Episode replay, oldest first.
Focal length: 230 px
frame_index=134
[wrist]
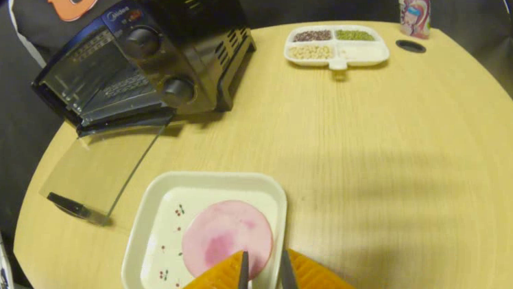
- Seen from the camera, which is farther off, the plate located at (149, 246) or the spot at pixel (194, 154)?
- The spot at pixel (194, 154).
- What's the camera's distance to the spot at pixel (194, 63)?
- 20.0 centimeters.
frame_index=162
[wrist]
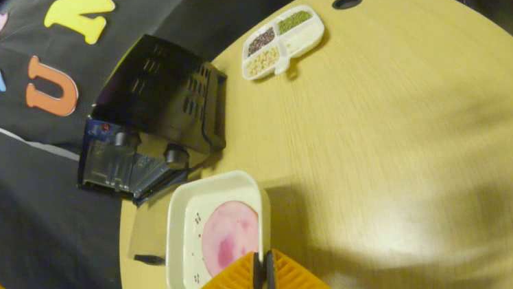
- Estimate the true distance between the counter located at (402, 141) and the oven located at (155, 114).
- 26.9 centimeters.
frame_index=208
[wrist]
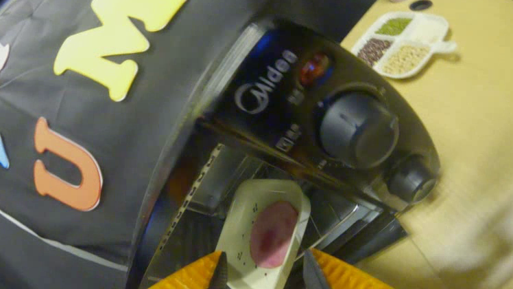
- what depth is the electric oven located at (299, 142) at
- 9.8 centimeters.
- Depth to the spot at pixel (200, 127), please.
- 9.0 centimeters.
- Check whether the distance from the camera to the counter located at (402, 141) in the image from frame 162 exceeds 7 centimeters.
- Yep.
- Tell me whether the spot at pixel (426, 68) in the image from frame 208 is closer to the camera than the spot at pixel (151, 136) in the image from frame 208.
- Yep.
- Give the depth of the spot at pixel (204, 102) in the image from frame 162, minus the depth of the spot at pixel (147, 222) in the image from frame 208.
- 22.3 centimeters.
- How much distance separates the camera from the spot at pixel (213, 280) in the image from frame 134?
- 9.4 centimeters.
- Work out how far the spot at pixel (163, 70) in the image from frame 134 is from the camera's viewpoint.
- 20.0 centimeters.
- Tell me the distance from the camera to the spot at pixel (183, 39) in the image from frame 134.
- 18.3 centimeters.
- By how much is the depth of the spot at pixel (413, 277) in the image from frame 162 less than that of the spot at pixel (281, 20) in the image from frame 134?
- 37.7 centimeters.
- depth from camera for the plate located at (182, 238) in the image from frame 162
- 21.7 centimeters.
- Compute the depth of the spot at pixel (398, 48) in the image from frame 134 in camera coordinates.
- 26.7 centimeters.
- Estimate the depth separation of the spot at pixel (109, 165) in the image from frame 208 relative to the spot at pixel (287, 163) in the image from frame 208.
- 41.9 centimeters.
